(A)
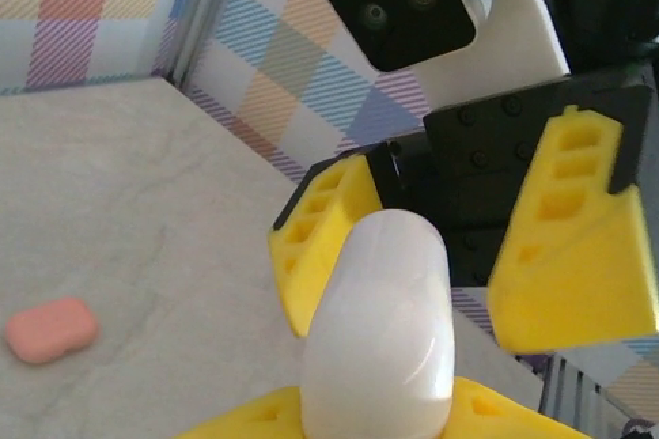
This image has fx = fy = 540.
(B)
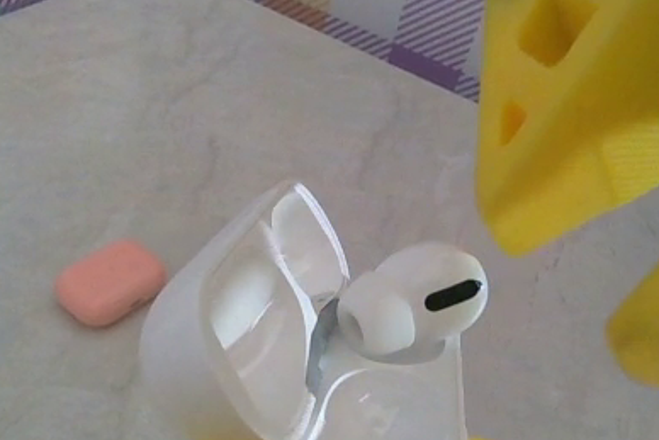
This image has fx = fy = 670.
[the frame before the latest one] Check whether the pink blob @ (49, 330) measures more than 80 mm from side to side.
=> Nope.
